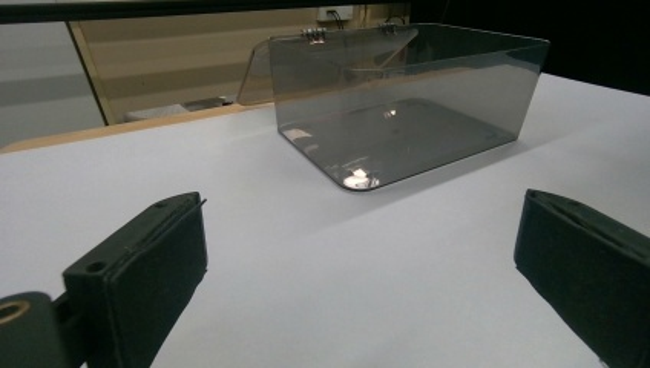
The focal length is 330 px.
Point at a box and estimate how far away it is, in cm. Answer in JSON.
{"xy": [407, 98], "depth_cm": 24.8}
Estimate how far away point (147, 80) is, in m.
1.26
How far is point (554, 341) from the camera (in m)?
0.16
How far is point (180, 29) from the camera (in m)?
1.23
